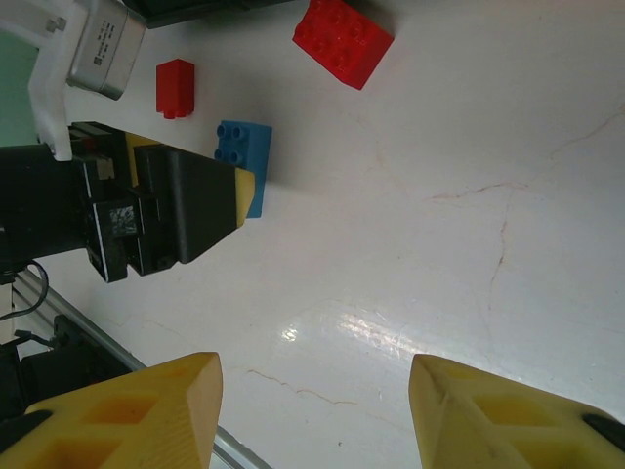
(1) Where would the red lego @ <177, 73> land, bottom or top, once the image is given a quarter-turn counterclockwise?
Solution: Bottom.
(2) From the camera's point of view, which way should the gripper move to reach the red lego @ <177, 73>, left or right?
Solution: Left.
